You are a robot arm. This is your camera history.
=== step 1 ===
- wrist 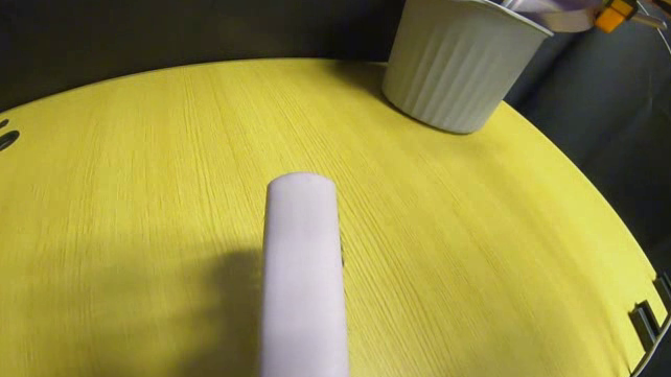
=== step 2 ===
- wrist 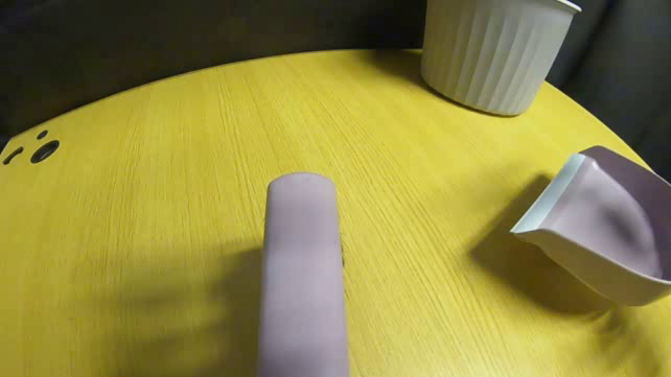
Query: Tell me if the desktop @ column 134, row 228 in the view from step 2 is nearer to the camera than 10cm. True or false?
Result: False
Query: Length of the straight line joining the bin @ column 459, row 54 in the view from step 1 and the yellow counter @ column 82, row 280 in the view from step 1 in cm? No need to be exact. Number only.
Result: 47
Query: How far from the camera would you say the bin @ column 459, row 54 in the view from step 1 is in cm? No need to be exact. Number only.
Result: 37
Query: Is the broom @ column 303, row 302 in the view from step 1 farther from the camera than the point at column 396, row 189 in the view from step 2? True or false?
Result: False
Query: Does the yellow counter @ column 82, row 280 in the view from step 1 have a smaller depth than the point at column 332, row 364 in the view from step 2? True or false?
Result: False
